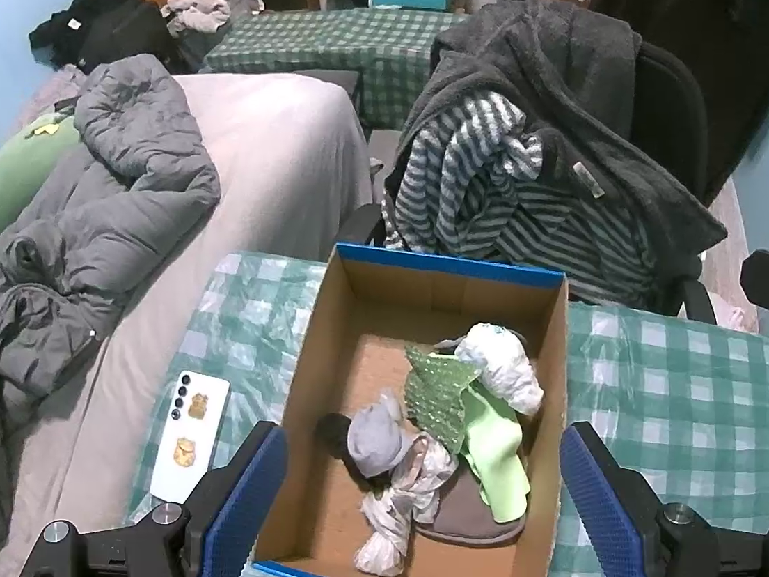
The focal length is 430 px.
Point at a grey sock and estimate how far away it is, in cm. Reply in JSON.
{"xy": [375, 440], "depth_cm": 34.3}
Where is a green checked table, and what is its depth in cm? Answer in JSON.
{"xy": [703, 399], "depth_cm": 42.8}
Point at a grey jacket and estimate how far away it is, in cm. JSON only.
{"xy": [70, 274], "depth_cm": 71.8}
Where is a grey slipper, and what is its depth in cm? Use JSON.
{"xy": [473, 522], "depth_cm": 36.5}
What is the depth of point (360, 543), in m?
0.378
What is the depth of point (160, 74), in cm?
102.4
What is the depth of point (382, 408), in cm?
37.4
